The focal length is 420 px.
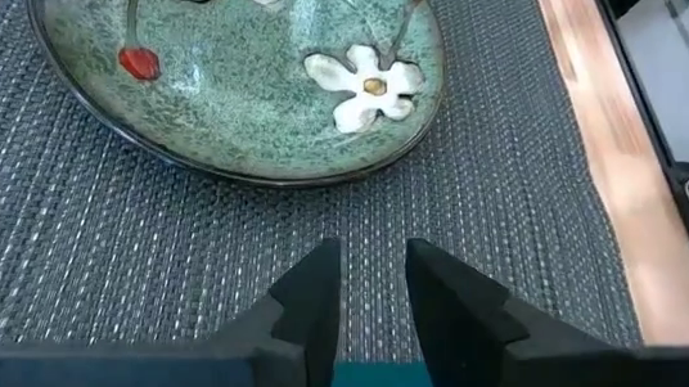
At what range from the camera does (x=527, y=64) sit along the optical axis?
0.32 m

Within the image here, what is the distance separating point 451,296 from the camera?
7.6 cm

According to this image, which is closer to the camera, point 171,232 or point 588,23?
point 171,232

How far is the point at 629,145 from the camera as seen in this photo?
0.32m

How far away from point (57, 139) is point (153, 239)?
0.06m

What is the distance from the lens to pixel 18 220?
15.8 centimetres

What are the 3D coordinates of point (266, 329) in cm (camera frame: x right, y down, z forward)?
(-1.1, 2.0, 6.1)

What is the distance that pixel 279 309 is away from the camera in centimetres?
6.8

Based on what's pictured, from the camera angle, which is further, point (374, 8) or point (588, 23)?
point (588, 23)

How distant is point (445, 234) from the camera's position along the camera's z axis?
0.23 metres

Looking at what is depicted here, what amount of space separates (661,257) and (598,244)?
2.18 inches

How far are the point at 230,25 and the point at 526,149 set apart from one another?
0.664 feet

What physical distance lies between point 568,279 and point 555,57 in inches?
7.62

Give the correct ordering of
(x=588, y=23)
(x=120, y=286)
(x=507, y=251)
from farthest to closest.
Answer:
(x=588, y=23) → (x=507, y=251) → (x=120, y=286)

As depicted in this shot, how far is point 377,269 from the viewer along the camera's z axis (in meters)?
0.20

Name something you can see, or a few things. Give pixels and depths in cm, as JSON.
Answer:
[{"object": "plate", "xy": [244, 52], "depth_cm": 21.9}]

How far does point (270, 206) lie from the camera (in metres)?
0.20

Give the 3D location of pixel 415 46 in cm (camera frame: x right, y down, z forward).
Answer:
(4.2, -8.6, 24.3)
